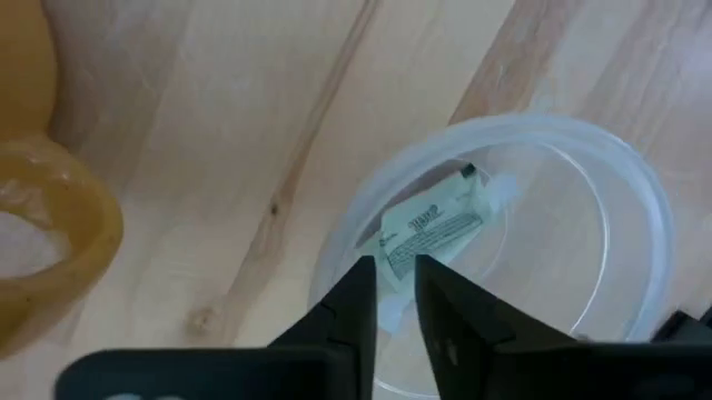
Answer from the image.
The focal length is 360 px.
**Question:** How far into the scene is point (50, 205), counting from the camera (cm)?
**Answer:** 9.2 cm

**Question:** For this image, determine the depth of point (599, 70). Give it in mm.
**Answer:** 137 mm

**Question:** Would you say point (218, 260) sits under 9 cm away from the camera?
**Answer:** No

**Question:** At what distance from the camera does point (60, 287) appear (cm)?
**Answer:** 7.6 cm

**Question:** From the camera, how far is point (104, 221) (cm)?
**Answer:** 9.3 cm

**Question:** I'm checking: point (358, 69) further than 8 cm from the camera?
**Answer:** Yes

